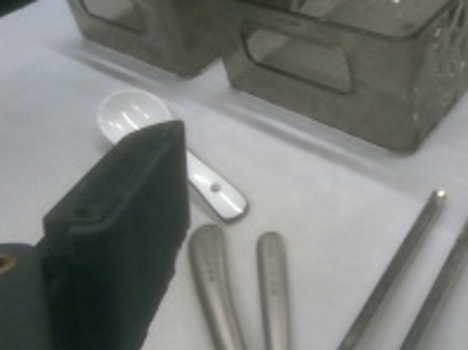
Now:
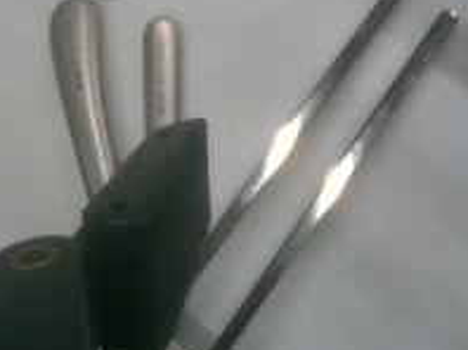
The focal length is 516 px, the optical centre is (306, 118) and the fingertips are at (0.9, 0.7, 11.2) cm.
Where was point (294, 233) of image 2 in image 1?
out of view
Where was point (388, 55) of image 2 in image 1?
[441, 240]
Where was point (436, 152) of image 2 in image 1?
out of view
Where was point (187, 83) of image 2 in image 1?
[291, 275]
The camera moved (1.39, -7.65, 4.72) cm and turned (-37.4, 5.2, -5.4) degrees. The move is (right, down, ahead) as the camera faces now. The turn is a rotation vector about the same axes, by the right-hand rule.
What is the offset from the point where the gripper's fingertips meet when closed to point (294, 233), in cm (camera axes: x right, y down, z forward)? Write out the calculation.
Match in image 1: out of view, so can't triangulate
Estimated depth ≈ 17.2 cm
Right of the camera = (x - centre x) * depth / focal length = (294 - 306) * 17.2 / 516 = -0.4 cm
Down from the camera = (y - centre y) * depth / focal length = (233 - 118) * 17.2 / 516 = 3.8 cm
Offset = (right, down, depth) - fingertips = (-0.4, 3.8, 17.2) - (0.9, 0.7, 11.2) = (-1.3, 3.1, 6.0) cm
Between the fingers? no
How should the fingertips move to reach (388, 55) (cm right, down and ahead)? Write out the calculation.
Match in image 1: (441, 240)
Lens distortion: small
Without the rotation = (441, 240) rotated by (37.4, -5.2, 5.4) degrees = (401, -100)
Parallax in y = -100 - 55 = -155 px
Pixels from centre = -100 - 118 = -218 px
Depth = (focal length * move down - pixels from centre * move ahead) / parallax = (516 * (-7.65) - (-218) * 4.72) / (-155) = (-3947.4 - (-1028.96)) / (-155) = -2918.44 / (-155) = 18.8 cm
Right of the camera = (x - centre x) * depth / focal length = (388 - 306) * 18.8 / 516 = 3.0 cm
Down from the camera = (y - centre y) * depth / focal length = (55 - 118) * 18.8 / 516 = -2.3 cm
Offset = (right, down, depth) - fingertips = (3.0, -2.3, 18.8) - (0.9, 0.7, 11.2) = (2.1, -3.0, 7.6) cm
Between the fingers? no
